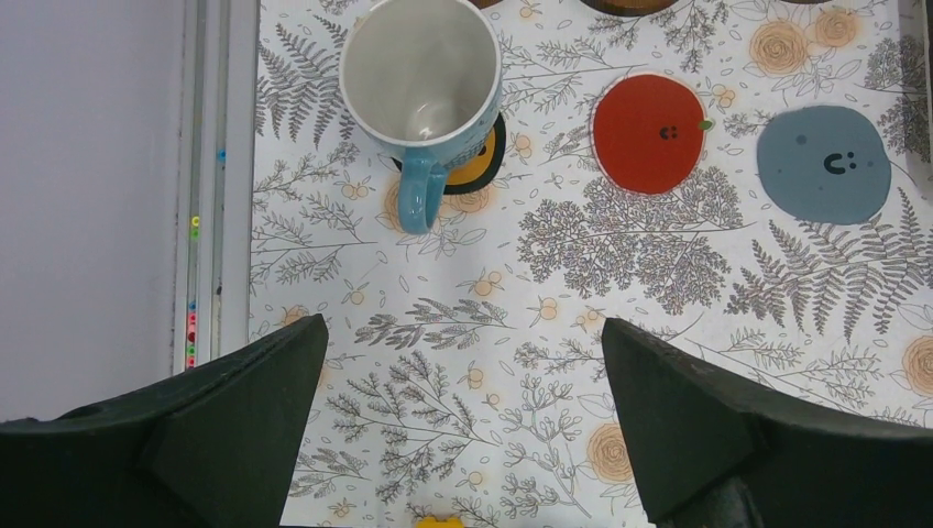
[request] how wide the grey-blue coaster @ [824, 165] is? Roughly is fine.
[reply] 0.09m
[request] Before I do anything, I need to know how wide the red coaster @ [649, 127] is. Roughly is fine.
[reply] 0.08m
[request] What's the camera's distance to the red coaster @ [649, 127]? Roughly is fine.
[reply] 0.33m
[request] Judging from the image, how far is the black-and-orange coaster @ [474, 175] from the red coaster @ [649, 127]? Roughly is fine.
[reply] 0.13m
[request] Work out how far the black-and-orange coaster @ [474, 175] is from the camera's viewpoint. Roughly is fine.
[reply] 0.34m
